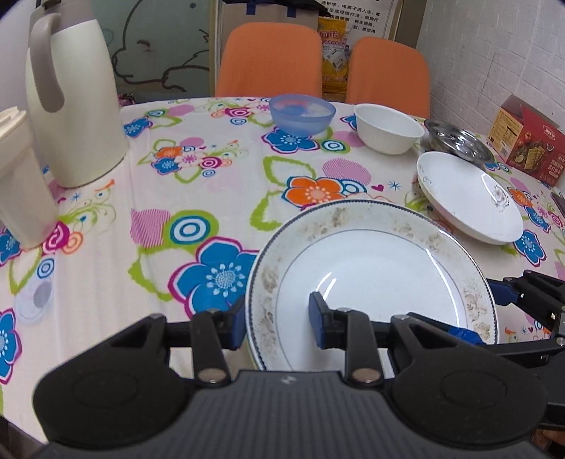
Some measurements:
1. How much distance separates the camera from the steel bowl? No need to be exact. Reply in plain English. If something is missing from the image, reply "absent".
The steel bowl sits about 40 centimeters away.
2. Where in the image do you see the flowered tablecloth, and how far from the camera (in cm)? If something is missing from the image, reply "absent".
(198,184), 28 centimeters
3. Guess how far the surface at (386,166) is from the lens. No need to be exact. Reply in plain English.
Depth: 34 centimeters.
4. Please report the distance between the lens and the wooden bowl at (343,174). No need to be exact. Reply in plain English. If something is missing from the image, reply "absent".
absent
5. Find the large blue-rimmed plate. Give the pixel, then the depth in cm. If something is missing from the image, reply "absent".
(374,268), 18 centimeters
